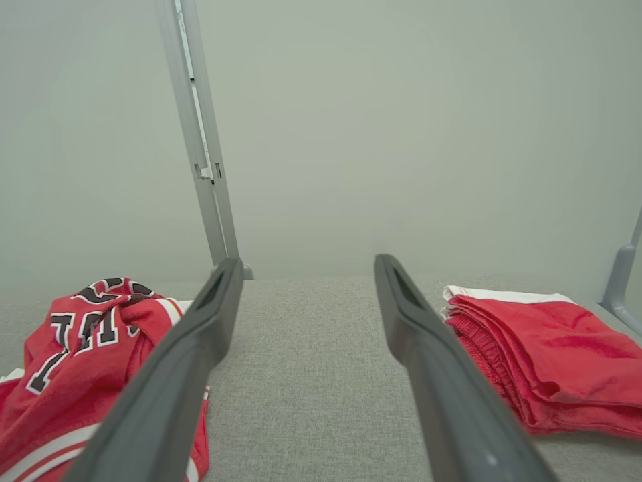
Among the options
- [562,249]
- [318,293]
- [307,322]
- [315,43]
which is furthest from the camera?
[562,249]

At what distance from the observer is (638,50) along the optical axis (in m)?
0.654

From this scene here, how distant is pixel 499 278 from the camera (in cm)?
48.9

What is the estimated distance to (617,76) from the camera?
672 millimetres

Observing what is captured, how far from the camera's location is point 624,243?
2.641 ft

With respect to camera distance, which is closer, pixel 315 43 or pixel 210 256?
pixel 315 43

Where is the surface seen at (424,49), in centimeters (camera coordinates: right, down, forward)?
(20.3, -37.7, 65.9)

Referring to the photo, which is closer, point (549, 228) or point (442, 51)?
point (442, 51)

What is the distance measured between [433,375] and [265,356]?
28.9cm

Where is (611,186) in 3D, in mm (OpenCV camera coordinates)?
(640, -120, 754)

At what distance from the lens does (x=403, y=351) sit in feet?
0.288

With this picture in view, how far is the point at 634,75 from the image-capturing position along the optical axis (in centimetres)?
67.0

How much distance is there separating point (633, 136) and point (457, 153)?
1.196ft

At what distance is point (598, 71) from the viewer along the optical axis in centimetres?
66.9

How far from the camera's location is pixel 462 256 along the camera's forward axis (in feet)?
2.709

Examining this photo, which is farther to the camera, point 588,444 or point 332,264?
point 332,264

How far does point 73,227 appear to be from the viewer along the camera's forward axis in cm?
81.3

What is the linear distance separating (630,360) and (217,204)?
2.440 feet

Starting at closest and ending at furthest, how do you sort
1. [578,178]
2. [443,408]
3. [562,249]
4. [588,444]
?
[443,408] < [588,444] < [578,178] < [562,249]

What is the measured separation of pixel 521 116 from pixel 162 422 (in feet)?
2.738

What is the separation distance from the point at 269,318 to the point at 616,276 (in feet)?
2.925

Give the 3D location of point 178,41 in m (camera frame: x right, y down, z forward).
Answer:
(-0.294, -0.413, 0.654)

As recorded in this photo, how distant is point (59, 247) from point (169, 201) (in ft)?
1.169
